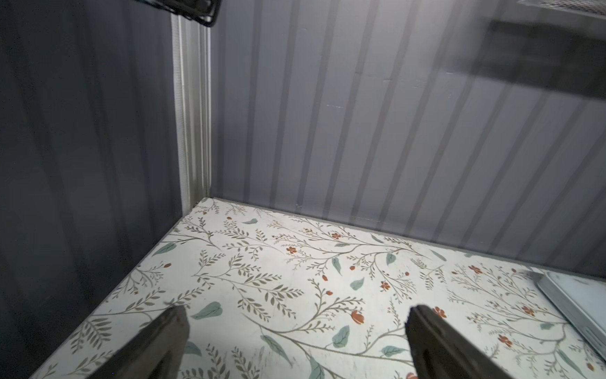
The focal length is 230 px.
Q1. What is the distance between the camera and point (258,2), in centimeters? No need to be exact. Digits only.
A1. 35

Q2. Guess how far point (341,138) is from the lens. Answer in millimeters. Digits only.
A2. 423

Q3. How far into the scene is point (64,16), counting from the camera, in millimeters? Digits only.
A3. 193

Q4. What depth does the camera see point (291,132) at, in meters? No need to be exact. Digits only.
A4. 0.43

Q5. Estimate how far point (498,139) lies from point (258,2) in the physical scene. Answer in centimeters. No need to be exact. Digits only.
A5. 44

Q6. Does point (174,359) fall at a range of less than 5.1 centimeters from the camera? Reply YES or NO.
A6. NO

